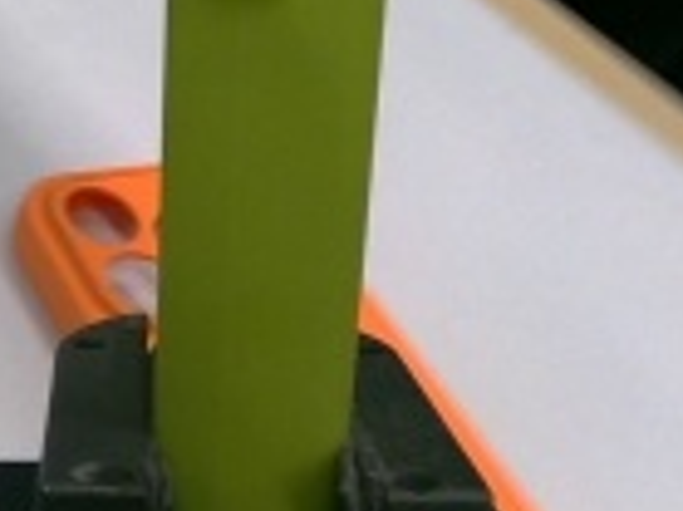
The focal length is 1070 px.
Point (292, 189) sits 0.075 meters from the camera.
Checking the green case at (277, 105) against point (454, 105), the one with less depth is the green case at (277, 105).
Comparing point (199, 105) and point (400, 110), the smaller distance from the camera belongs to point (199, 105).
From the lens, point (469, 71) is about 0.384 meters away.
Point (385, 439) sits 0.082 meters from the camera.
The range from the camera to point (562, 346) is 0.296 meters.
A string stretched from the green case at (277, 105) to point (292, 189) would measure 0.006 meters.
